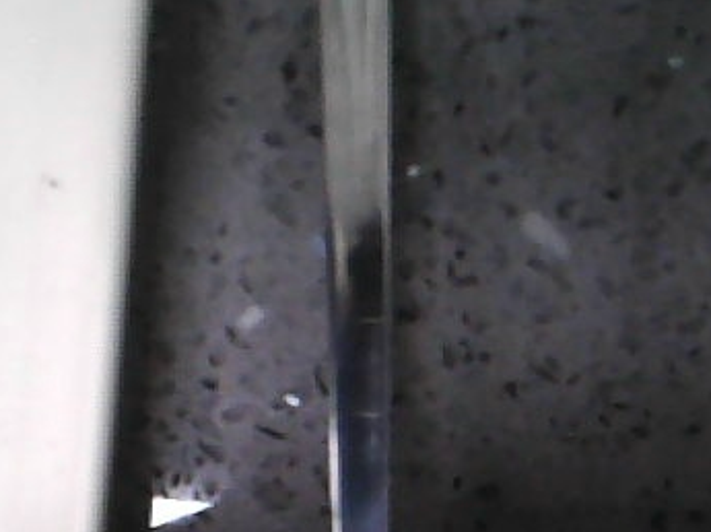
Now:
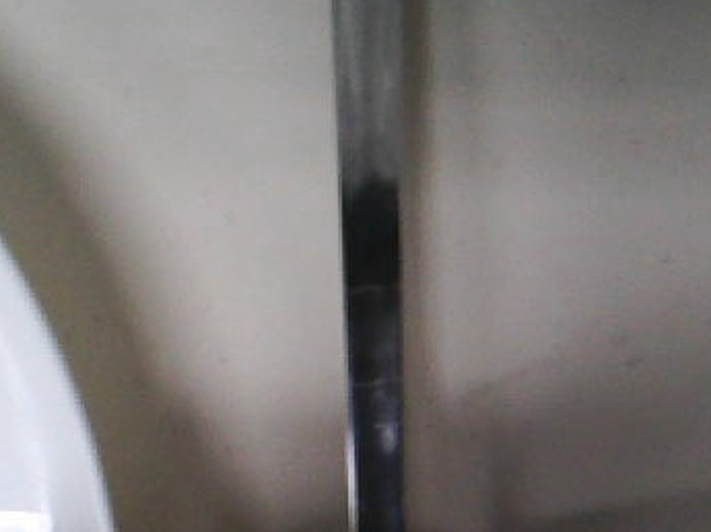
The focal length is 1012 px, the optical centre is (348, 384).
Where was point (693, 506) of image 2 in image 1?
out of view
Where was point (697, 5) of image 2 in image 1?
out of view
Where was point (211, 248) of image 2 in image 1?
out of view
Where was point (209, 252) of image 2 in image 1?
out of view
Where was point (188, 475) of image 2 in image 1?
out of view
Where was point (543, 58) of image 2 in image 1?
out of view
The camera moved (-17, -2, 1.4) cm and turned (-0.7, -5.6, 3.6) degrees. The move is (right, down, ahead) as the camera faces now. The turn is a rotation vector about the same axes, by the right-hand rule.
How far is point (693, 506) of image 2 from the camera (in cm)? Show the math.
In image 1: out of view, so can't triangulate
Depth ≈ 12.5 cm
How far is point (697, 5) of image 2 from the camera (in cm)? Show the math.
In image 1: out of view, so can't triangulate
Depth ≈ 11.9 cm
